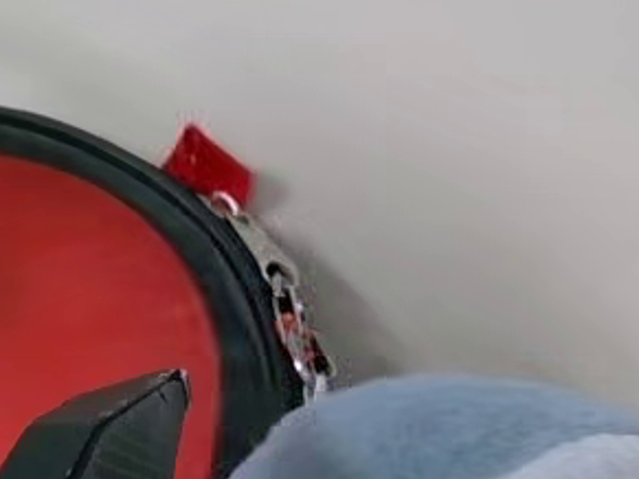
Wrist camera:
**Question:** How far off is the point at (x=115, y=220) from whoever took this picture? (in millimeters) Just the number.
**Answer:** 208

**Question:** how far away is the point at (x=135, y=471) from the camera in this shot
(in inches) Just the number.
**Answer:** 3.3

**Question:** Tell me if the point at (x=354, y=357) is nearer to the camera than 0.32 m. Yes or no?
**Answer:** yes

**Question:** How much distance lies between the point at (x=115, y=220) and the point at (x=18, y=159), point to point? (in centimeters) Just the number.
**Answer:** 3.0

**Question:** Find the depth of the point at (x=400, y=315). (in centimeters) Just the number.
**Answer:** 21.1

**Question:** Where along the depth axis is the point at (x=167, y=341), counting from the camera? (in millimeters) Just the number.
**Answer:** 193

